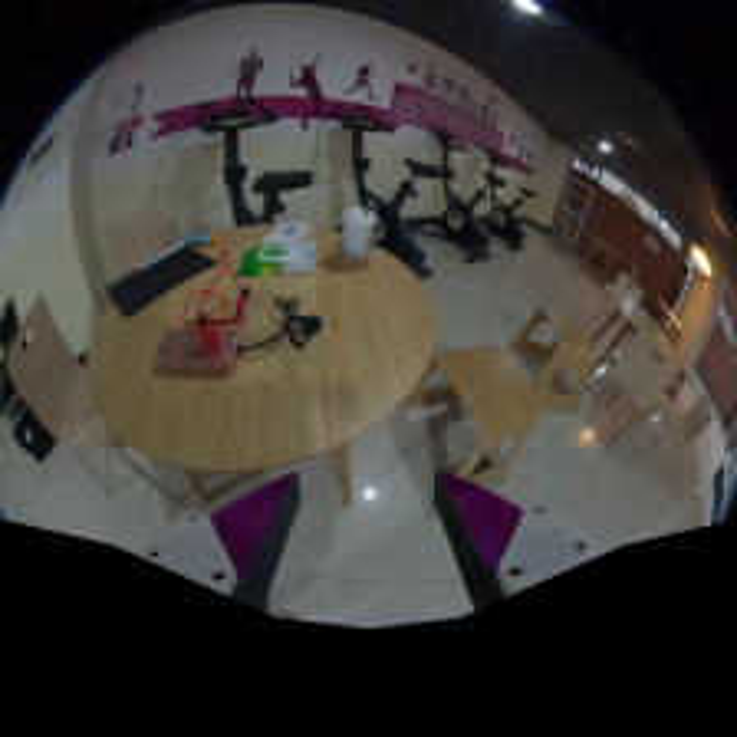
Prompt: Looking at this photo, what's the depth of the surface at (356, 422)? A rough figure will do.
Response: About 43 centimetres

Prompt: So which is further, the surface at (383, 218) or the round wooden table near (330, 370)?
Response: The surface at (383, 218)

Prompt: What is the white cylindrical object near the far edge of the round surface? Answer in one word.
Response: Cup

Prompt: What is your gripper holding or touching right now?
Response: My gripper is open and isn't holding or touching anything.

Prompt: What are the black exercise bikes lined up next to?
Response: The wall with the sports figures

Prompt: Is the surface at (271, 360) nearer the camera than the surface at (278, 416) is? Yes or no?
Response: No

